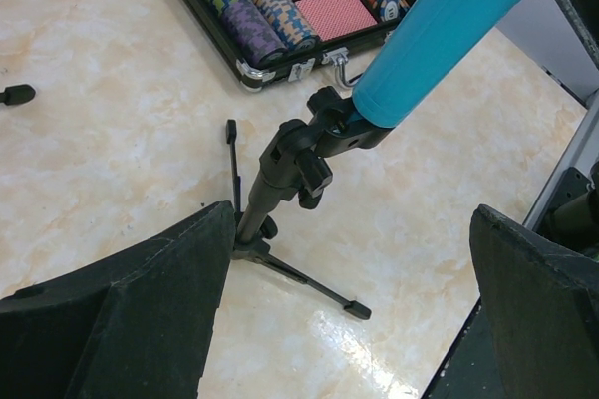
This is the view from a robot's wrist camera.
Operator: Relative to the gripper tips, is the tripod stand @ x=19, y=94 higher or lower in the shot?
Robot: The tripod stand @ x=19, y=94 is higher in the shot.
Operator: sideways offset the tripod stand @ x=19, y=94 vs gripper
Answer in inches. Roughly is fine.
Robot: Looks like 10 in to the left.
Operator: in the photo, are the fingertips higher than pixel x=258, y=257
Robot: Yes.
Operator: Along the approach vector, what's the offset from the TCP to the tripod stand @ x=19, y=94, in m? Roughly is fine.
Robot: Roughly 0.18 m ahead of the tips.
